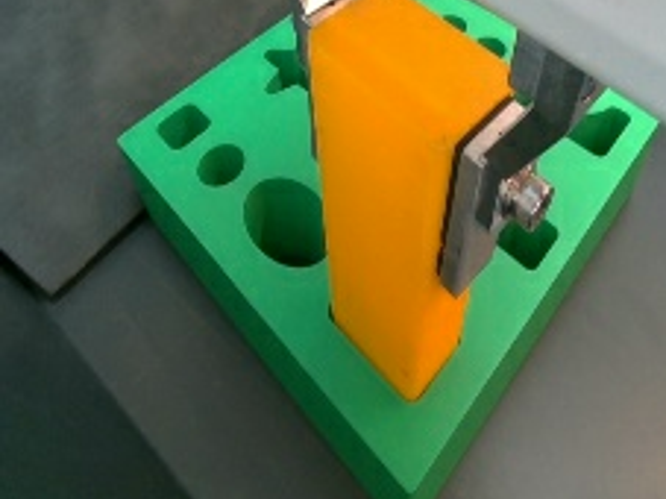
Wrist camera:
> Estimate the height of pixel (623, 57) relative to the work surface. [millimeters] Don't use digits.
one hundred eighty millimetres
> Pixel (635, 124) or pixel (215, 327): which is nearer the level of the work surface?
pixel (215, 327)
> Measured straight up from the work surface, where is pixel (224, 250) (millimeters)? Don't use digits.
fifty-one millimetres
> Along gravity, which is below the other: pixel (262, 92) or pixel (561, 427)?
pixel (561, 427)
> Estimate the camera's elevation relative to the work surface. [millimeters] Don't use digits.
two hundred seventeen millimetres
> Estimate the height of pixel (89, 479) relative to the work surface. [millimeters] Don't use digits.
twenty-five millimetres
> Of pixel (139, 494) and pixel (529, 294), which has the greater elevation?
pixel (529, 294)
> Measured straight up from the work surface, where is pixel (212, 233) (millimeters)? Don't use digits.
fifty-one millimetres
